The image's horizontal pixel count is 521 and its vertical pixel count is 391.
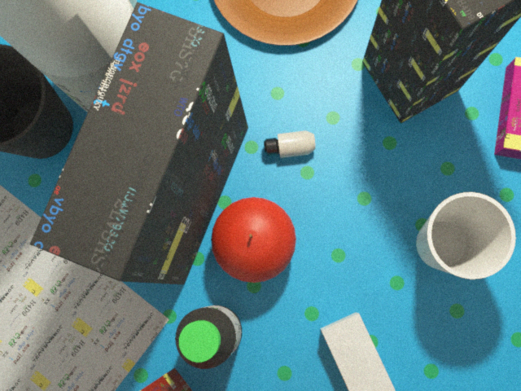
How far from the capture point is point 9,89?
0.586 m

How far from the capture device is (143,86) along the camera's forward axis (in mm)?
381

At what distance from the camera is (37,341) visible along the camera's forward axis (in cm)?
58.8

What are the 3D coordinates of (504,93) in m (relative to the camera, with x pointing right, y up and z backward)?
(0.231, 0.097, -0.595)

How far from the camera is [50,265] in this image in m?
0.598

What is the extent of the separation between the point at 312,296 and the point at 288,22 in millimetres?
266

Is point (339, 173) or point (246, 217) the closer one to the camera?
point (246, 217)

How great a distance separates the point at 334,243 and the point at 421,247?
0.082 m

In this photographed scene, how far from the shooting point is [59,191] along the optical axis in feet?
1.226

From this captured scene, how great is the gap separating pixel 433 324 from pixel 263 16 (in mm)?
335

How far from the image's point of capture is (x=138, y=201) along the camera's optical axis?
37.1 cm

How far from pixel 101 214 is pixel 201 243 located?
229 millimetres

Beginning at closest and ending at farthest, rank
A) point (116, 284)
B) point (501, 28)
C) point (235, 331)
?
1. point (501, 28)
2. point (235, 331)
3. point (116, 284)

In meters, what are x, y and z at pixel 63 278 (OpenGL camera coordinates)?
(-0.187, -0.078, -0.595)

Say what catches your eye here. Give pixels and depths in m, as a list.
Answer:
- box [149, 154]: 0.375 m
- plug [291, 144]: 0.582 m

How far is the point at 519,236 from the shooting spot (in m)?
0.581

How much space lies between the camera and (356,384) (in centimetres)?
54.2

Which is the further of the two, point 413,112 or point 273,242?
point 413,112
